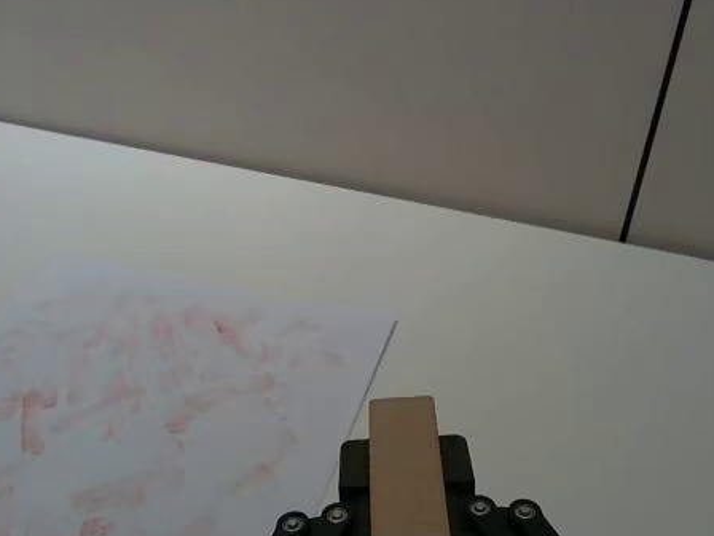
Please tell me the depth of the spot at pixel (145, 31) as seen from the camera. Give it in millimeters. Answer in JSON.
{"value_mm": 491}

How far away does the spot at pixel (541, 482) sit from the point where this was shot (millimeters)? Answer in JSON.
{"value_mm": 257}

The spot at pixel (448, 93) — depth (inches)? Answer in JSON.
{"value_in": 16.6}

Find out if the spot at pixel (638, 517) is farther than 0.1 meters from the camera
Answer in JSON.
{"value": true}

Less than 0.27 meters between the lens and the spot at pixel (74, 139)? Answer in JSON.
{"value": false}

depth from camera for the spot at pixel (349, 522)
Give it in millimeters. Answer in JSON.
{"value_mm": 141}

